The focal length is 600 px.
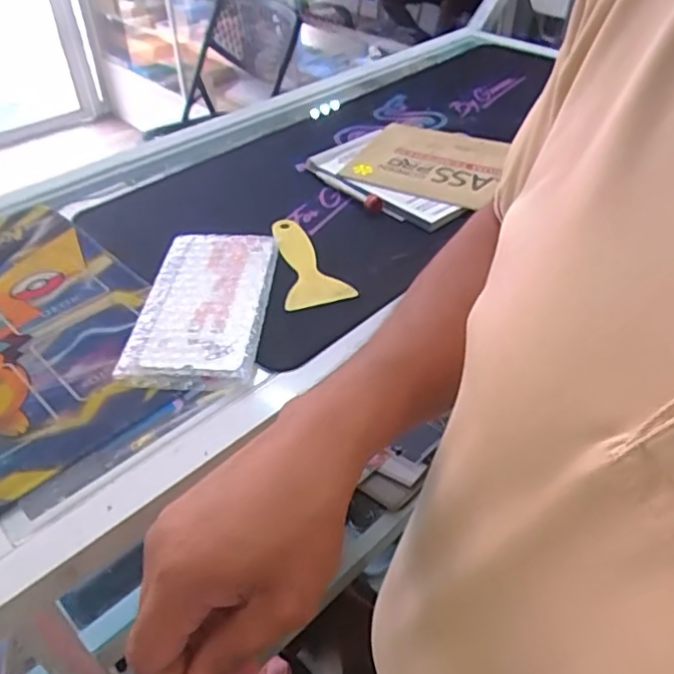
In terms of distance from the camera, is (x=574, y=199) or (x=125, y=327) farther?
(x=125, y=327)

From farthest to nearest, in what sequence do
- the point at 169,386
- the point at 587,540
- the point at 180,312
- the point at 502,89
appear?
the point at 502,89 > the point at 180,312 > the point at 169,386 > the point at 587,540

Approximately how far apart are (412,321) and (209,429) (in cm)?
14.1

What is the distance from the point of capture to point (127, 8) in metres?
2.266

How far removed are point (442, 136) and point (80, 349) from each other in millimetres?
441

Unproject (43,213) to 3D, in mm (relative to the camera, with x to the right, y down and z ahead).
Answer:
(-266, -112, 548)

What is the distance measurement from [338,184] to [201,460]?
0.325 metres

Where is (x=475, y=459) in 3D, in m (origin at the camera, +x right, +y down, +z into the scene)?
(0.055, 0.049, 0.239)

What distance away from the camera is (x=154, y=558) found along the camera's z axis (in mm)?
263

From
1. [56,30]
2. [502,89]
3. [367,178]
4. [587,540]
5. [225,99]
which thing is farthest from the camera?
[225,99]

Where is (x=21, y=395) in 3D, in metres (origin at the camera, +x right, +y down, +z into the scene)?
(-0.201, 0.037, 0.386)

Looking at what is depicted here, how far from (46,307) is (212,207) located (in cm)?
23.1

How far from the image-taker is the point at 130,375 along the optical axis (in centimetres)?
39.6

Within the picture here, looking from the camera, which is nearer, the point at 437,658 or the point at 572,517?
the point at 572,517

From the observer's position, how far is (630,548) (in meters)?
0.174

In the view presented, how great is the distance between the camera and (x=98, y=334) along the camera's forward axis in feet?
1.413

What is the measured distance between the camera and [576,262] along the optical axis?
0.662 ft

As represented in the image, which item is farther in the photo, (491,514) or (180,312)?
(180,312)

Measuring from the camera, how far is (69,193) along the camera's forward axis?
60.7 centimetres

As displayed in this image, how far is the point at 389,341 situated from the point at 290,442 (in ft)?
0.305

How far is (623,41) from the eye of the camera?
0.215 m

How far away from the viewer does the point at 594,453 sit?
0.595 feet

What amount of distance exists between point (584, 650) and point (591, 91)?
0.193m
